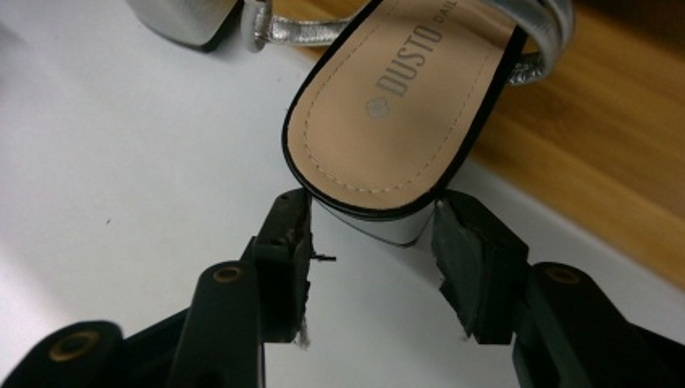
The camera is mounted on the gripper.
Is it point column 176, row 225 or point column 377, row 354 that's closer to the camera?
Point column 377, row 354

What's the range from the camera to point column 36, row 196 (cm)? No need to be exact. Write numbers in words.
Nineteen centimetres

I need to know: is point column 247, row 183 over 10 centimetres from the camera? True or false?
True

